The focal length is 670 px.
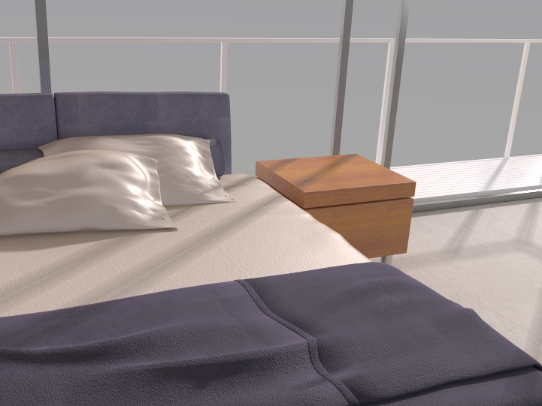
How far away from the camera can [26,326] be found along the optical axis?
1.76 m

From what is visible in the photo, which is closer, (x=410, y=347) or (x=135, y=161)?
(x=410, y=347)

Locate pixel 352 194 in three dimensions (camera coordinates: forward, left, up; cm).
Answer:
(320, -39, 4)

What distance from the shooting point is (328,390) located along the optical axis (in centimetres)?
154

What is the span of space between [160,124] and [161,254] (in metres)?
1.03

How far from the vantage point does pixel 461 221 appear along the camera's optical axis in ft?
14.8

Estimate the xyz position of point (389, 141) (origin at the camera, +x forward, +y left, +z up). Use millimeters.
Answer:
(4372, -767, 400)

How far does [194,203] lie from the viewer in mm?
2815

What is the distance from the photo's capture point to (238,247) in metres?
2.41

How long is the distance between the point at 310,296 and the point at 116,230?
86cm

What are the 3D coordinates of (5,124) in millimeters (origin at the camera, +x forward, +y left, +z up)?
(2883, 1155, 343)

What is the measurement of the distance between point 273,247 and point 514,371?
98 centimetres

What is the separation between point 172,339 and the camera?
1.69 meters

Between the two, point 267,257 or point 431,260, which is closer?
point 267,257

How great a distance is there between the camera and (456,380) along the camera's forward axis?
1.64 meters

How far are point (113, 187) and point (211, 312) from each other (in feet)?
2.93

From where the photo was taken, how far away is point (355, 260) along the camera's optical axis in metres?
2.36

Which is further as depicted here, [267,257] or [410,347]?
[267,257]

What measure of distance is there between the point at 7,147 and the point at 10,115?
142 millimetres

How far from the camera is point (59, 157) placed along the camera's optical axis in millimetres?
2684

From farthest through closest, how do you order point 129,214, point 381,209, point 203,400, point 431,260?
point 431,260
point 381,209
point 129,214
point 203,400

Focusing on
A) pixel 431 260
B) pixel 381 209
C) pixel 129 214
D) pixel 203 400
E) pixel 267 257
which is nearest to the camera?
pixel 203 400

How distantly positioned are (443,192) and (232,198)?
7.87 ft
